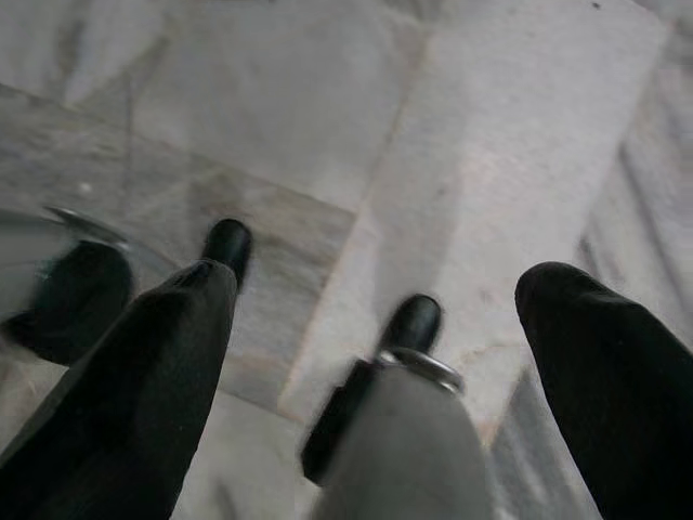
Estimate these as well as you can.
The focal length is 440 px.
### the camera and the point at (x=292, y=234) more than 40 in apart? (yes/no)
No

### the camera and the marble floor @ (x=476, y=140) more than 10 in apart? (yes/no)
Yes

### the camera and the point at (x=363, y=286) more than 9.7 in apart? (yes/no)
Yes

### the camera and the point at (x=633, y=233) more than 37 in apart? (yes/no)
No

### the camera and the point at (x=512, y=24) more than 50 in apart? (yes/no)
No

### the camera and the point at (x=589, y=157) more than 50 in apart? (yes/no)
No

